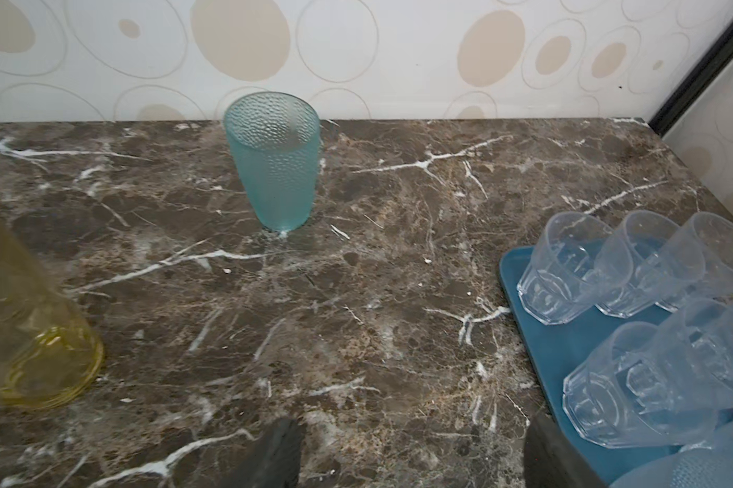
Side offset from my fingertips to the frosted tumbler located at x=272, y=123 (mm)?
left: 132
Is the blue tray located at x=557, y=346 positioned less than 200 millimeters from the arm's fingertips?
no
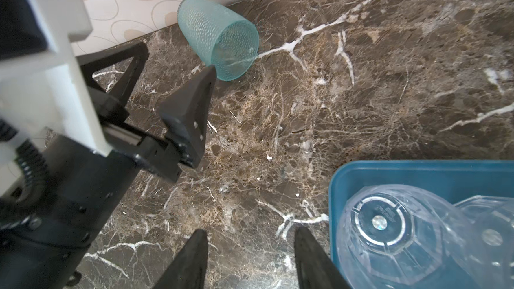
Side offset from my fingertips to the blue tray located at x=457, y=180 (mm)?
right: 202
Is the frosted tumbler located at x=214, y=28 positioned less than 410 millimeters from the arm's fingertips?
yes
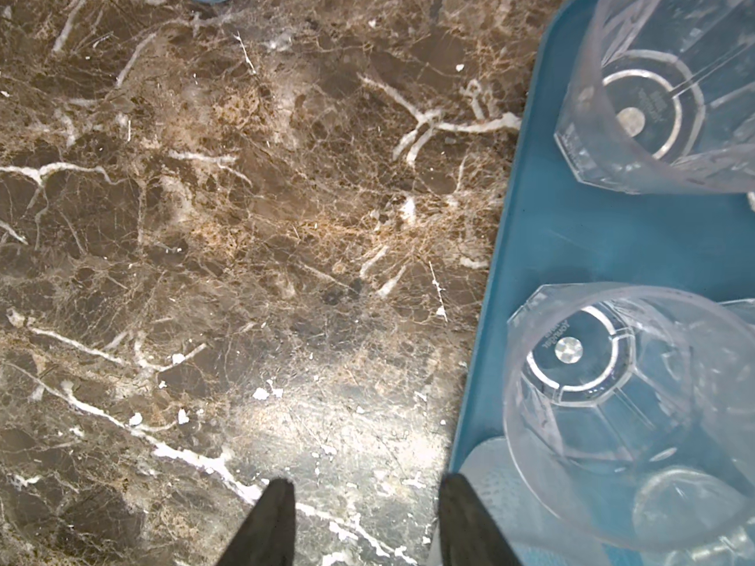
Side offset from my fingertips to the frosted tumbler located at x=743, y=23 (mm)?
right: 143
